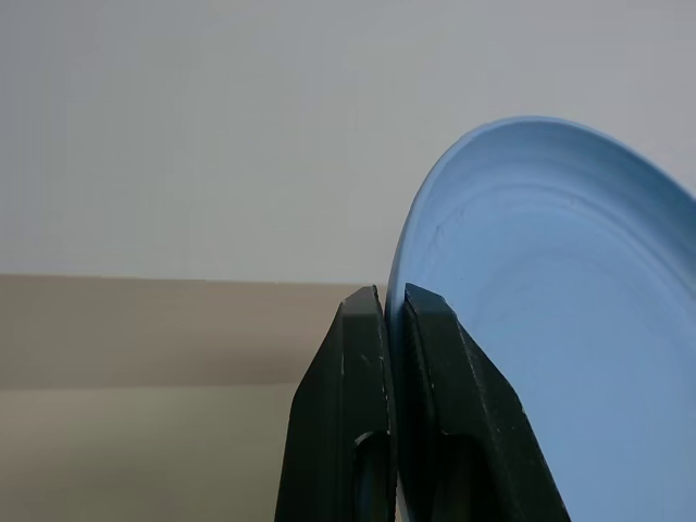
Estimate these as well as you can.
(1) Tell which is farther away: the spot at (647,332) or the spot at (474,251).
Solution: spot at (647,332)
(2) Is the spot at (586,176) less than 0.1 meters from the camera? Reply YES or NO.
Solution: NO
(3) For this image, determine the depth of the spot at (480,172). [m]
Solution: 0.143
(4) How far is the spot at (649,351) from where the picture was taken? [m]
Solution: 0.163
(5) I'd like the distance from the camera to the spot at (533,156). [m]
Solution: 0.158
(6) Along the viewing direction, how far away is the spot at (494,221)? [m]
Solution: 0.146
